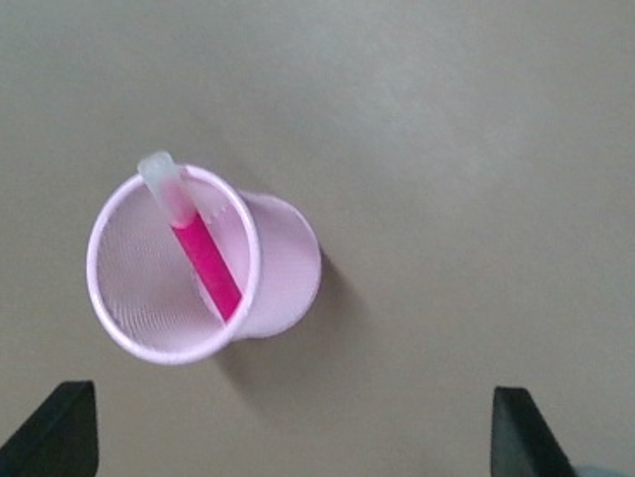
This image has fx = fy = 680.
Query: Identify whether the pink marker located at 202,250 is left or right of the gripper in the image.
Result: The answer is left.
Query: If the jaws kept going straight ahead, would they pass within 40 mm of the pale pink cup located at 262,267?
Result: yes
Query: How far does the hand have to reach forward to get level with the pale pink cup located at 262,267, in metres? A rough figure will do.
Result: 0.13 m.
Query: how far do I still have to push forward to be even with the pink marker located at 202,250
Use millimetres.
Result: Around 165 mm to go.
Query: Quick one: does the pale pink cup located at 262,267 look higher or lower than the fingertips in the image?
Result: The pale pink cup located at 262,267 is higher in the image.
